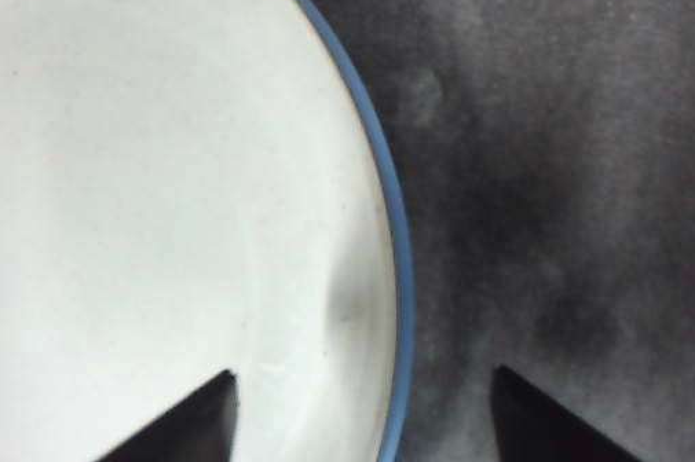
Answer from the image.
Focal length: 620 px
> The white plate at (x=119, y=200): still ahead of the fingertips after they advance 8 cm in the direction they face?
no
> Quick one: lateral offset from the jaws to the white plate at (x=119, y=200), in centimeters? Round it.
Compared with the fingertips, the white plate at (x=119, y=200) sits off to the side by 7 cm left.
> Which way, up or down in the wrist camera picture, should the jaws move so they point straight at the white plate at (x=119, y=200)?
In the camera picture, the vertical way to aim at the white plate at (x=119, y=200) is up.
